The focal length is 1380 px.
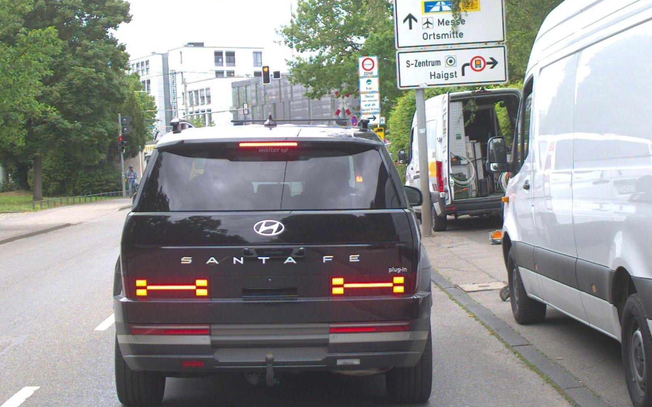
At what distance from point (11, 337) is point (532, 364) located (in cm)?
462

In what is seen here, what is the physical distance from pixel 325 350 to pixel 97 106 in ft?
178

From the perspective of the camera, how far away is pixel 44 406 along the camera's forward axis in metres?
8.45

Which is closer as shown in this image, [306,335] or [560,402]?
[306,335]

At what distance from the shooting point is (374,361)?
7456 mm

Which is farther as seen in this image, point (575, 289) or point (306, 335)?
point (575, 289)

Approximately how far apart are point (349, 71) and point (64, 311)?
165 ft

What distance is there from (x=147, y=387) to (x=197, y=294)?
2.96 feet

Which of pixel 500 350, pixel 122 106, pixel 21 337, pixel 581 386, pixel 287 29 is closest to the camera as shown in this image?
pixel 581 386

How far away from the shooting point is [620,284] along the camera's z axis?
319 inches

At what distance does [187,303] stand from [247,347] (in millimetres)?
397

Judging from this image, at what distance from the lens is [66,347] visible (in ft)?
36.8

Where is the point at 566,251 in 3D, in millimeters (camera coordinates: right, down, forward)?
(1689, 333, 9726)

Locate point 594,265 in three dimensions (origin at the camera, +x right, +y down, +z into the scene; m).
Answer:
(1.72, 0.39, 8.87)

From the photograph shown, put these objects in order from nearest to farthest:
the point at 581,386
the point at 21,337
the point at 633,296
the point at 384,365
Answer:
the point at 384,365 < the point at 633,296 < the point at 581,386 < the point at 21,337

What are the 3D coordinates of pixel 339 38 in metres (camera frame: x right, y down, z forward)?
(0.67, -7.95, 66.73)

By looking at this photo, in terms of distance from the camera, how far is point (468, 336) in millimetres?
11708

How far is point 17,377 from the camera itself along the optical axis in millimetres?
9715

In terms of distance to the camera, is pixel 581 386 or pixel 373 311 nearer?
pixel 373 311

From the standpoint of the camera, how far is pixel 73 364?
10.4 metres

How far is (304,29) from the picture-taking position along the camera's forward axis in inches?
2547

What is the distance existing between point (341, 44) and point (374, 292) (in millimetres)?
58110

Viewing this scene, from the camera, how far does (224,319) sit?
7.41m
